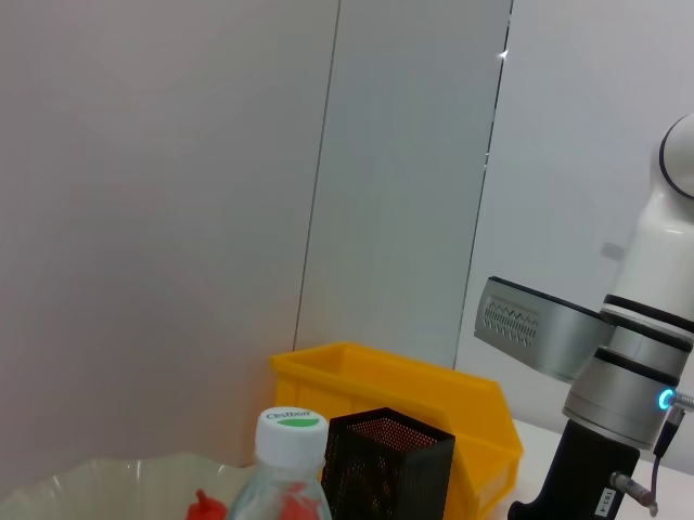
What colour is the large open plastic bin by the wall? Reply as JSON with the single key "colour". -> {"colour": "yellow"}
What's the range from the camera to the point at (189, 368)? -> Depth: 0.585 m.
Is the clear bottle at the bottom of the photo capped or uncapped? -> Capped
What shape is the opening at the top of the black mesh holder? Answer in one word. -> Hexagon
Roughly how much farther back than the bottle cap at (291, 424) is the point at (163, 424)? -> 0.284 m behind.
